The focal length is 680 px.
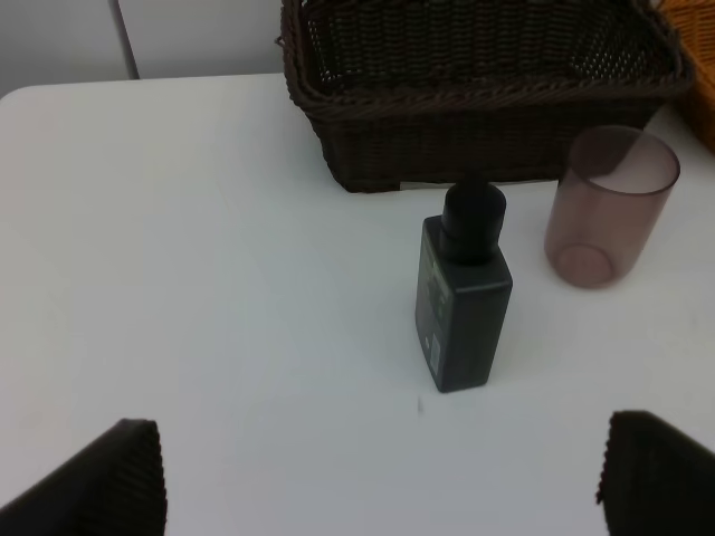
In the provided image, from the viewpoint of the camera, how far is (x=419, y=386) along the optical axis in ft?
1.426

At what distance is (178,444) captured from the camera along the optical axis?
1.344ft

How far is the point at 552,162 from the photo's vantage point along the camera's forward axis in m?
0.538

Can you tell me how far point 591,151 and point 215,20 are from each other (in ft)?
1.363

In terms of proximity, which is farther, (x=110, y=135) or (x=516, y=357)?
(x=110, y=135)

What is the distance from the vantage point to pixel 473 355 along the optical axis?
0.403 metres

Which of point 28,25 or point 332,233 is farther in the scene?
point 28,25

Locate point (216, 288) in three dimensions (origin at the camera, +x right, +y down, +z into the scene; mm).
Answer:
(-102, 17, 490)

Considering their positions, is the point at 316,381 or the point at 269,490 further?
the point at 316,381

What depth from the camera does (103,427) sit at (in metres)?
0.418

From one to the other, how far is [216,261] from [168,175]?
111mm

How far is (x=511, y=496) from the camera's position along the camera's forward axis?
0.387 m

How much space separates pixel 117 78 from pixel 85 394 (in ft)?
1.361

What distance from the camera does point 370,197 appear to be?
0.553 m

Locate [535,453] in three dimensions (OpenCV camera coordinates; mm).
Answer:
(105, 111, 404)

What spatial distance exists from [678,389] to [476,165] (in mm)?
216

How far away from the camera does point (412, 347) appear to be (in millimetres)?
454
